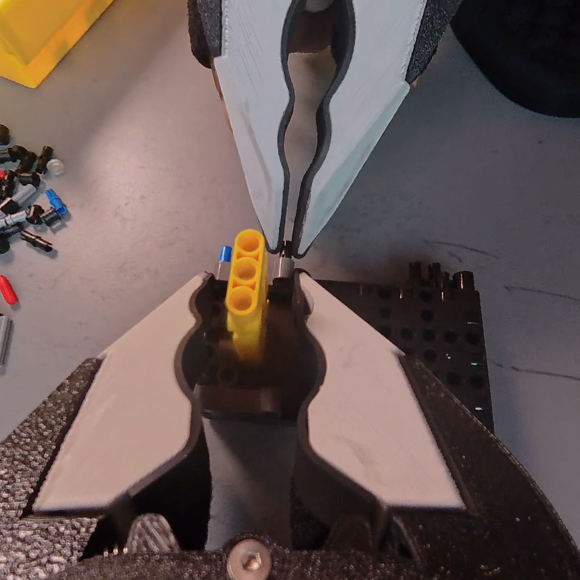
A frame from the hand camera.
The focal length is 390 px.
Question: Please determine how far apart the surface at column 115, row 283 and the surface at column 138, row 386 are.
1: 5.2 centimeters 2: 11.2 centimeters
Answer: 2

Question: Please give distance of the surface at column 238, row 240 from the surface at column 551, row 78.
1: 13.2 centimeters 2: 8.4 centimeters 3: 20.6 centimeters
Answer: 3

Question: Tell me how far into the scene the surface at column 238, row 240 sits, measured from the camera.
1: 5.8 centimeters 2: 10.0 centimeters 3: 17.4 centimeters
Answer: 2

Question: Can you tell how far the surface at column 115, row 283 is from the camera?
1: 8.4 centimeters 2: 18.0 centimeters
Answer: 2

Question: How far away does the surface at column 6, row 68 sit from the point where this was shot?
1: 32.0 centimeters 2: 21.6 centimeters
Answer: 2

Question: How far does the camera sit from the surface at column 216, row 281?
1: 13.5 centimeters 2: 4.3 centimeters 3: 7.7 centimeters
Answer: 1

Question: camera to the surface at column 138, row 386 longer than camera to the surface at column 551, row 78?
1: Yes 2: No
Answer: 2

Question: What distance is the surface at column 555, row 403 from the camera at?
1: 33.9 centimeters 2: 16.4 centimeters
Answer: 2

